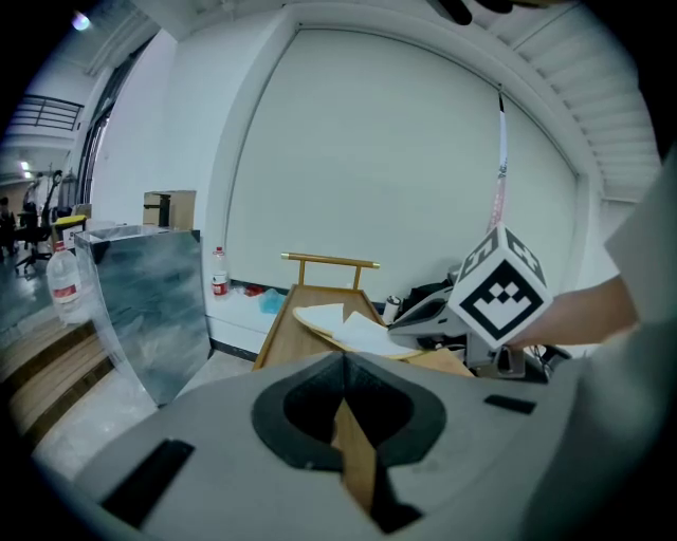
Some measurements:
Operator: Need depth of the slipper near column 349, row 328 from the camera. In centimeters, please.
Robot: That's 26.9 centimeters.
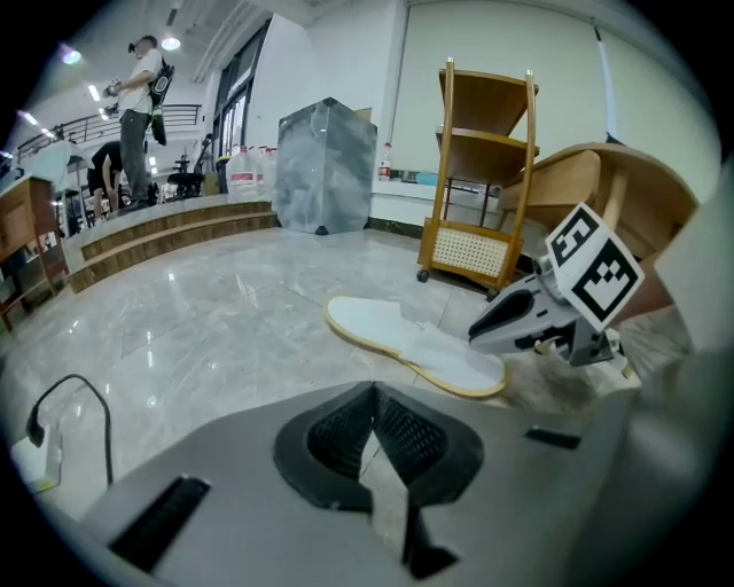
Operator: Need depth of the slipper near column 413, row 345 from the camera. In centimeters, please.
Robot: That's 25.6 centimeters.
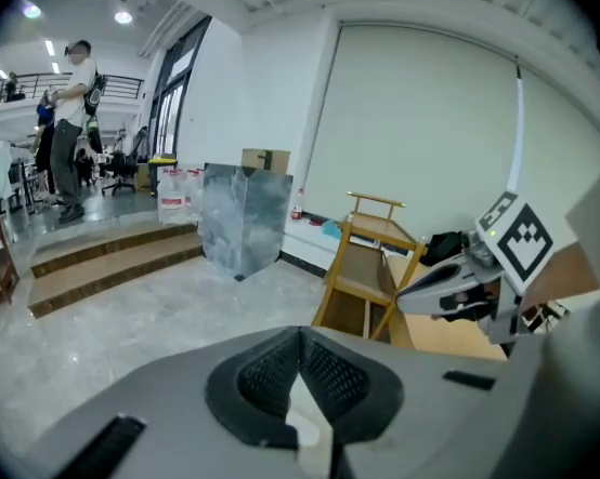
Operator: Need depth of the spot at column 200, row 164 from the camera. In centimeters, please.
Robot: That's 191.6 centimeters.
